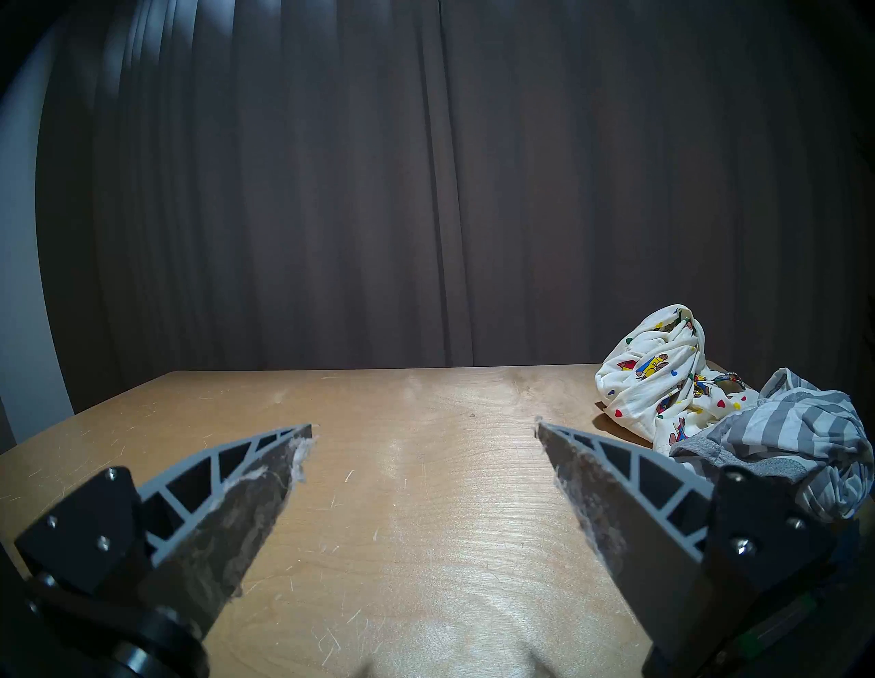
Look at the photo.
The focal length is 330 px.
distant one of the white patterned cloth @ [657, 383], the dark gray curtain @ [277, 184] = dark gray curtain
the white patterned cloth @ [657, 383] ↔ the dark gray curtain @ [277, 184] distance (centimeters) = 124
